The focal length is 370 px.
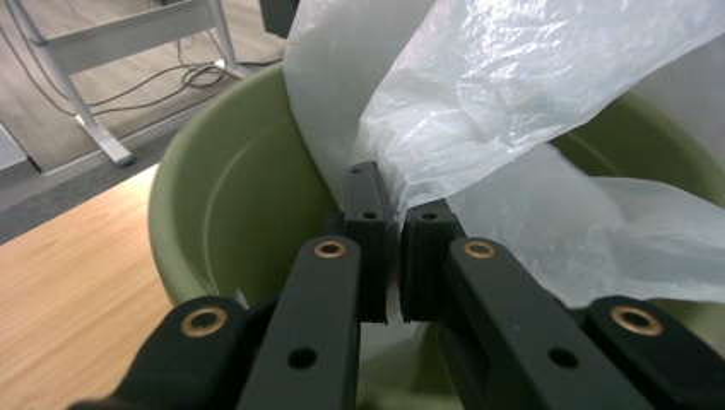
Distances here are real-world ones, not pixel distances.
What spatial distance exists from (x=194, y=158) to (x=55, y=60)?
68.67 inches

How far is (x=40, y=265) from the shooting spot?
1.181 feet

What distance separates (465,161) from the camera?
0.10 metres

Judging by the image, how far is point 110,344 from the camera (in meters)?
0.30

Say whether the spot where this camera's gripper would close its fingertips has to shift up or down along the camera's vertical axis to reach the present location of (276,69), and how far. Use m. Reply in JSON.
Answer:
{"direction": "up", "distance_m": 0.071}

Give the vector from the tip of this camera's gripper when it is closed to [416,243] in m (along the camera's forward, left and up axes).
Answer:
(-0.022, -0.008, -0.013)

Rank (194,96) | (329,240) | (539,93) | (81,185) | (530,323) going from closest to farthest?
(530,323) → (329,240) → (539,93) → (81,185) → (194,96)

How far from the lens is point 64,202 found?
4.325 ft

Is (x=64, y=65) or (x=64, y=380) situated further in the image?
(x=64, y=65)

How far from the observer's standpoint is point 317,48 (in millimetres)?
189

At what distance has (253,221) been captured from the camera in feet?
0.69

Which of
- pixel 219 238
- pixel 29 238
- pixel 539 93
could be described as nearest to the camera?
pixel 539 93

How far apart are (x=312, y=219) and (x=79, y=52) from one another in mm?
1726

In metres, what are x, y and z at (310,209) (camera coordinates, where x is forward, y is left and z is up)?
(0.256, 0.036, -0.003)

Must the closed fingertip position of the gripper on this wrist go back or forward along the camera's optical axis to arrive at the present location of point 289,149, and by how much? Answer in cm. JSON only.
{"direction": "forward", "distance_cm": 12.1}

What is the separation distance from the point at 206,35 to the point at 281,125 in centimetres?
246.0

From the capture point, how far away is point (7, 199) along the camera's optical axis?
1323mm

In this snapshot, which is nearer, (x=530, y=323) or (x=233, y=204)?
(x=530, y=323)

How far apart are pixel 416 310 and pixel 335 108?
134 millimetres

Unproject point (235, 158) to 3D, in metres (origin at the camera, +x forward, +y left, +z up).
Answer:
(0.195, 0.067, 0.025)

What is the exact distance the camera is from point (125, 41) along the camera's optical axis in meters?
1.56

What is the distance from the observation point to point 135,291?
33.7cm

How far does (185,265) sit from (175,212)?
0.094 feet

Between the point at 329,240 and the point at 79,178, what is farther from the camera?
the point at 79,178

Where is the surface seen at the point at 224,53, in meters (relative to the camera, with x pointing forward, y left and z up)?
(1.920, 0.715, 0.788)

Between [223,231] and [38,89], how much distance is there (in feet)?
7.86

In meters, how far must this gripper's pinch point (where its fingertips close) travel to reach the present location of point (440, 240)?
0.03
